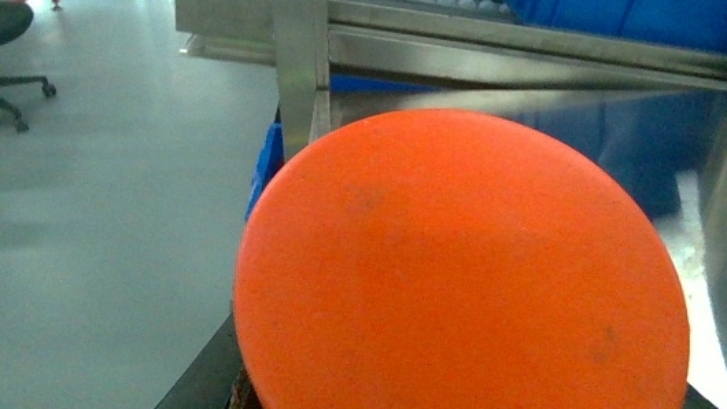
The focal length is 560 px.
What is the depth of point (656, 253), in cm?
6.6
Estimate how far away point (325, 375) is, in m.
0.061
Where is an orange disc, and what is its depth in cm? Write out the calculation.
Position in the image: (462, 291)
Opposite edges: (235, 299), (683, 299)
Size in the image = 683 - 235 = 448 px
Actual size ≈ 5.3 cm
Depth = focal length * actual size / size in the image = 560 * 5.3 / 448 = 6.6 cm
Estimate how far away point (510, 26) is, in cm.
72.3
